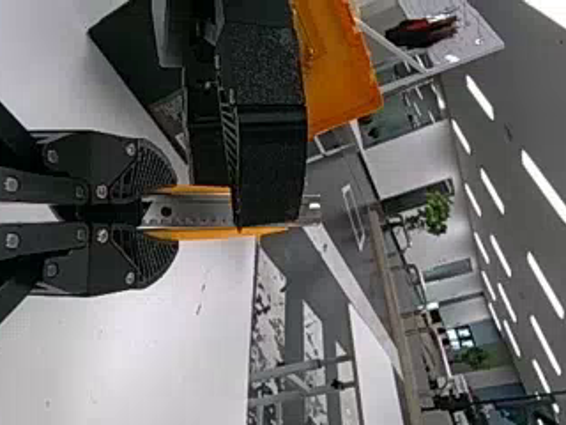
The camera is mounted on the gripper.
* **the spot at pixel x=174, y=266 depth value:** 0.52 m
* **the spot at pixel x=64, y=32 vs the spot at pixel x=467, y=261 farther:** the spot at pixel x=467, y=261
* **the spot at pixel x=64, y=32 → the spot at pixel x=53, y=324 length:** 0.34 m
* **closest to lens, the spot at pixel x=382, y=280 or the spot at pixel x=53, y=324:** the spot at pixel x=53, y=324
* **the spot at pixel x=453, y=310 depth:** 11.24 m
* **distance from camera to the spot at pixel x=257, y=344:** 2.22 m
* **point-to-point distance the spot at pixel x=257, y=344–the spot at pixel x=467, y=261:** 9.46 m
